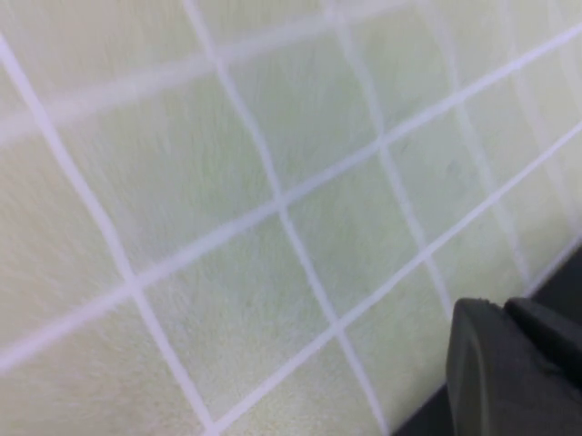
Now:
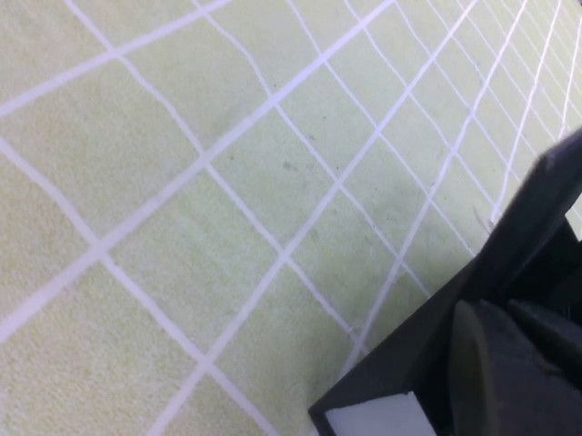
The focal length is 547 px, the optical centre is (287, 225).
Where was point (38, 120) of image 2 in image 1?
[259, 70]
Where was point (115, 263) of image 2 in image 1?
[287, 218]
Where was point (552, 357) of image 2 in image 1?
on the gripper
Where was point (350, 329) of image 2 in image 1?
hidden
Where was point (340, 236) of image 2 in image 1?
[481, 250]
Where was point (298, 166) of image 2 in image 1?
[462, 170]
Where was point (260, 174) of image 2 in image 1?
[426, 169]
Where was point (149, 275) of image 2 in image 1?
[310, 237]
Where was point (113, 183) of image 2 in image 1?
[303, 144]
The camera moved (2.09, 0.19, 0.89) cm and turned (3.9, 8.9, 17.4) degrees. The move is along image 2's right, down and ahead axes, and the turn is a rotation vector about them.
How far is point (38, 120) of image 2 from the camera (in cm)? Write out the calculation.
Match in image 1: (259, 70)
Lens distortion: small
Corrected for the turn = (259, 70) rotated by (-3.9, -8.9, -17.4) degrees = (134, 134)
Shift in x = 134 - 38 = 96 px
Pixels from centre = 134 - 287 = -153 px
Depth = (focal length * move right - pixels from centre * move ahead) / shift = (547 * 2.09 - (-153) * 0.89) / 96 = (1143.23 - (-136.17)) / 96 = 1279.4 / 96 = 13.3 cm
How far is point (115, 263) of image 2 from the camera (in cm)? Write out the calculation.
Match in image 1: (287, 218)
Lens distortion: small
Corrected for the turn = (287, 218) rotated by (-3.9, -8.9, -17.4) degrees = (206, 268)
Shift in x = 206 - 115 = 91 px
Pixels from centre = 206 - 287 = -81 px
Depth = (focal length * move right - pixels from centre * move ahead) / shift = (547 * 2.09 - (-81) * 0.89) / 91 = (1143.23 - (-72.09)) / 91 = 1215.32 / 91 = 13.4 cm
